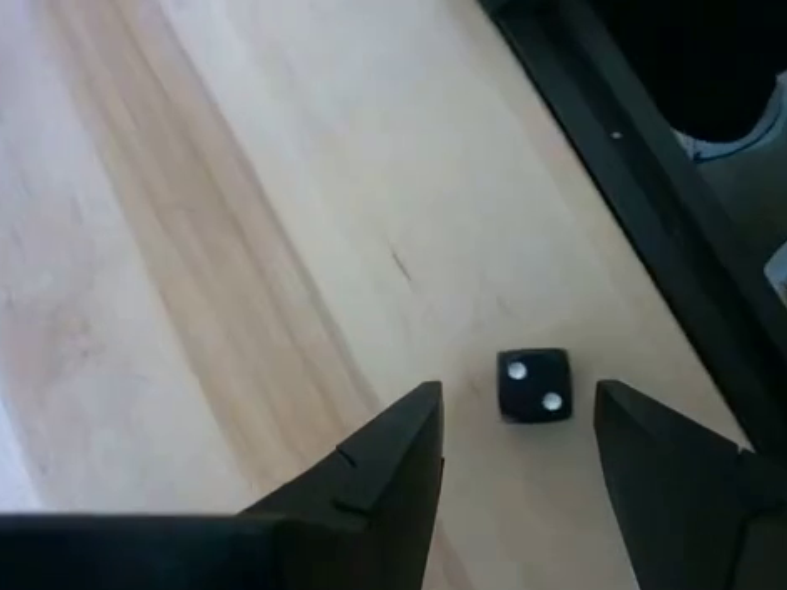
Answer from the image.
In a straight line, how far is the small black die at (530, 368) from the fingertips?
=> 0.8cm
